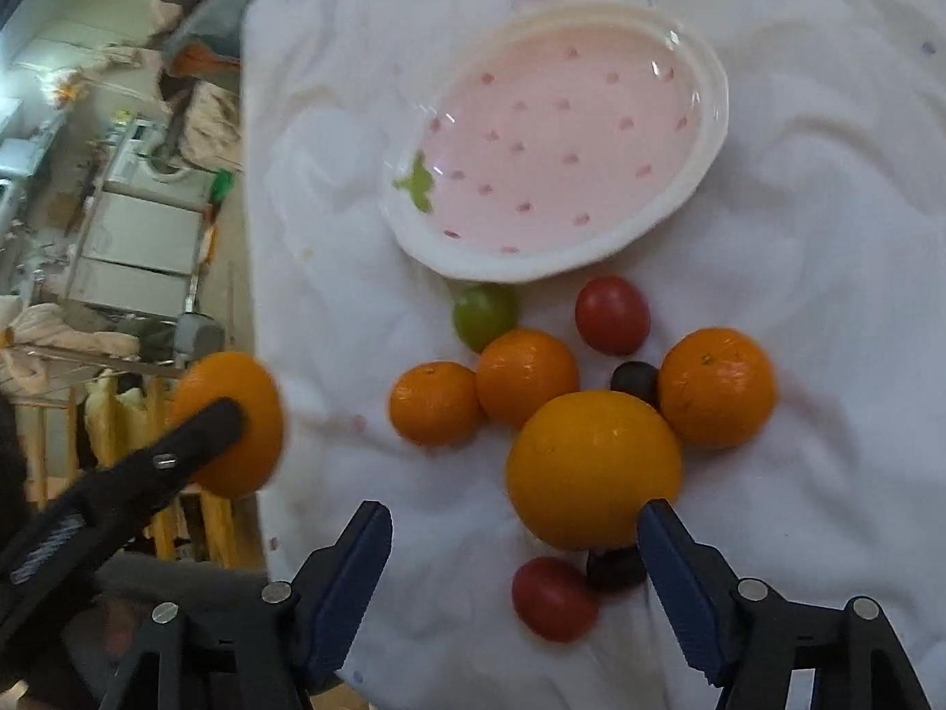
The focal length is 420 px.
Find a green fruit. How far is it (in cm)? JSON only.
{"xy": [487, 311], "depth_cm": 18.6}
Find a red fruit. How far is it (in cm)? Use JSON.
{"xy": [556, 605], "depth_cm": 14.6}
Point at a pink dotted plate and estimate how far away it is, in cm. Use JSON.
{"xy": [583, 121], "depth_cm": 19.6}
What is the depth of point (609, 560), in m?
0.149
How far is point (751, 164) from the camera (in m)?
0.142
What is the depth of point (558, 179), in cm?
20.0
